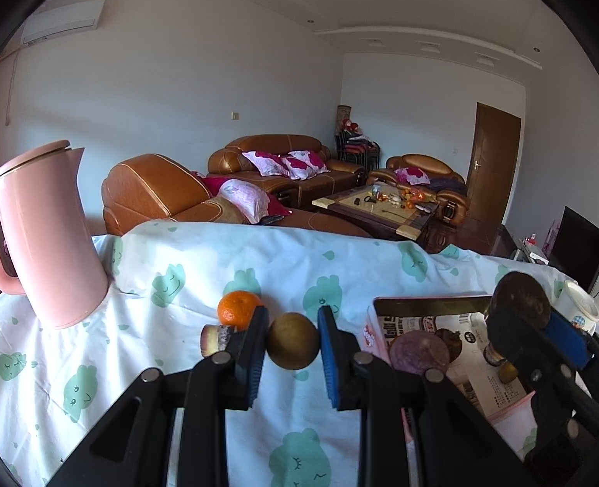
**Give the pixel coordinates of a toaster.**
No toaster in view, so I can't say.

**Point to a brownish-green round fruit.**
(292, 340)

**Along the viewing direction, how far away is pixel (384, 96) in meters?**
About 3.60 metres.

